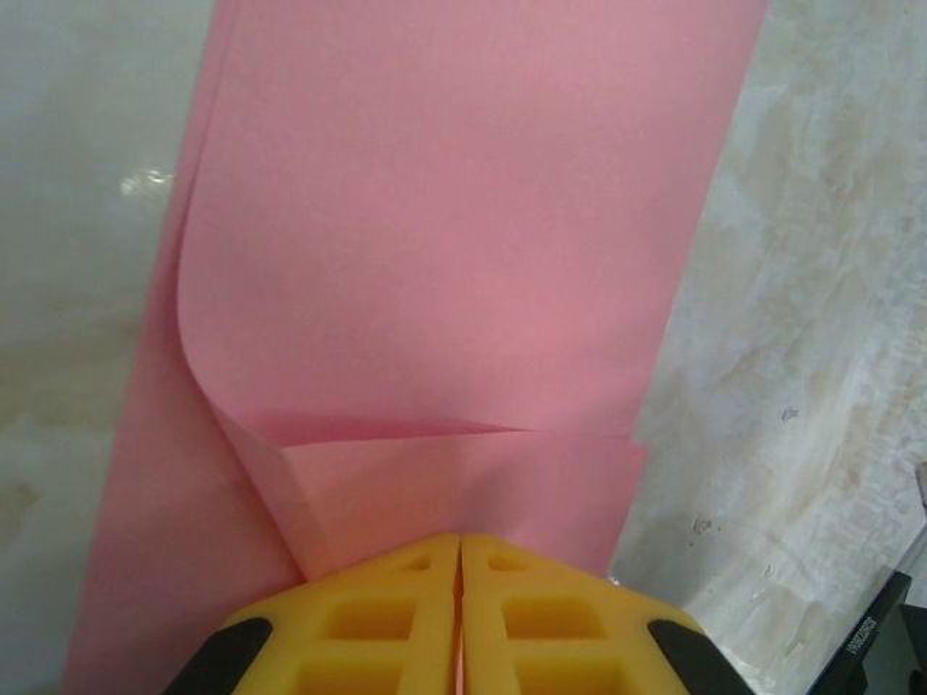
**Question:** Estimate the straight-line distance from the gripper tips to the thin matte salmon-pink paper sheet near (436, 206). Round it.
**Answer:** Around 6 cm to the thin matte salmon-pink paper sheet near (436, 206).

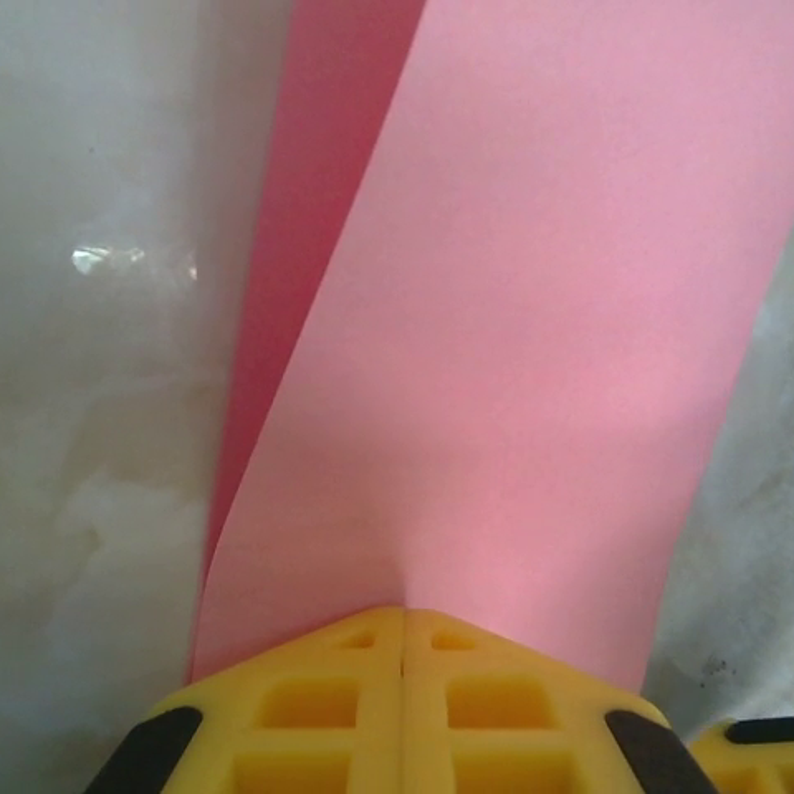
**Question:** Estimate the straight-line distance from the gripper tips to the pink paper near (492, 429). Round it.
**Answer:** Around 3 cm to the pink paper near (492, 429).

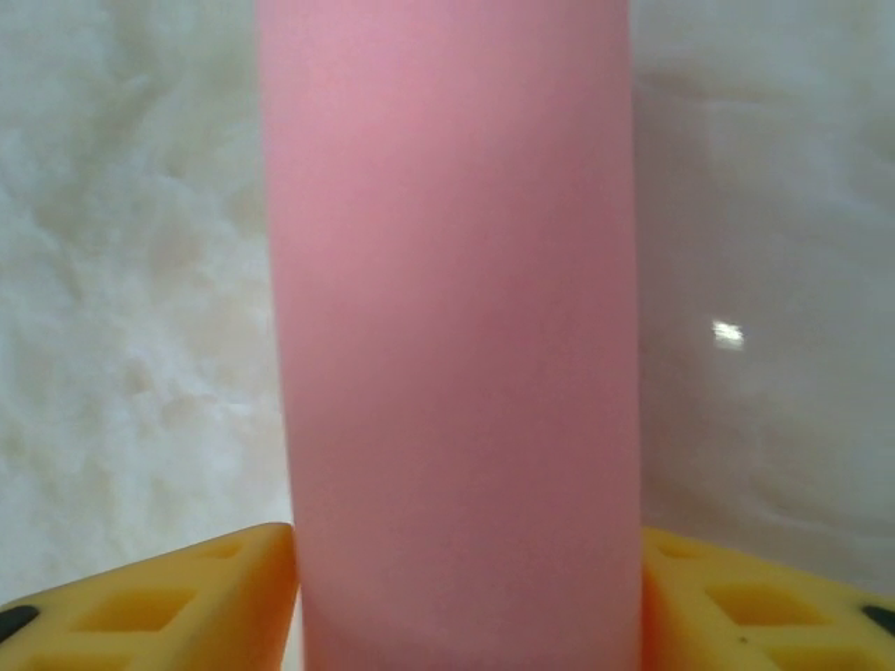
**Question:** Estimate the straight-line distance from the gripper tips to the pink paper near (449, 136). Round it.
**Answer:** Around 7 cm to the pink paper near (449, 136).

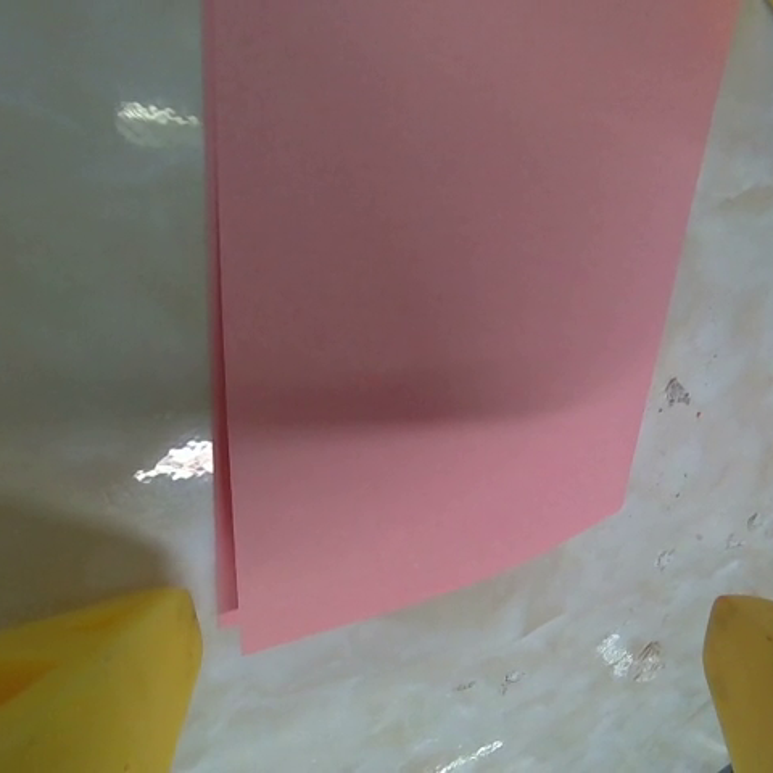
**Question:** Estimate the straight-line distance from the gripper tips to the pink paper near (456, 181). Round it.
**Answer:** Around 7 cm to the pink paper near (456, 181).

